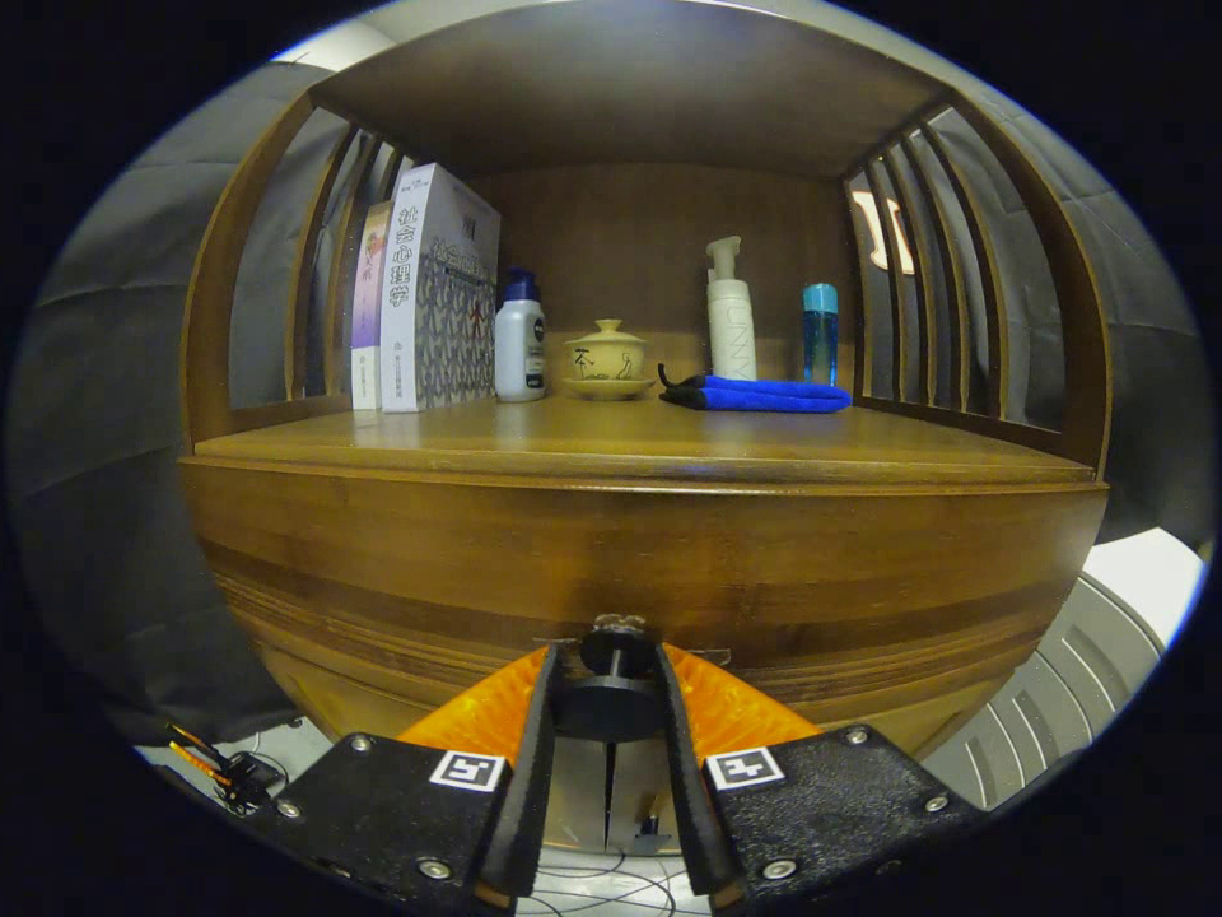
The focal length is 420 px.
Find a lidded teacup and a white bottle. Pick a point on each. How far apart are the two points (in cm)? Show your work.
Lidded teacup: pixel (606, 357), depth ≈ 34.3 cm
White bottle: pixel (519, 338), depth ≈ 33.0 cm
Gap in the image plane ≈ 7.5 cm
Depth gap = 34.3 - 33.0 = 1.3 cm
Distance = √(gap in the image plane² + depth gap²) = √(7.5² + 1.3²) = 7.6 cm
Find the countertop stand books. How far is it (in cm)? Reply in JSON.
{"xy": [421, 301], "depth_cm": 26.8}
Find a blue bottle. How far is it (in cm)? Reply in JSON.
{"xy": [821, 334], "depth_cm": 34.2}
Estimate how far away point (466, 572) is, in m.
0.144
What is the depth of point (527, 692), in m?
0.108
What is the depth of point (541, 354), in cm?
36.0
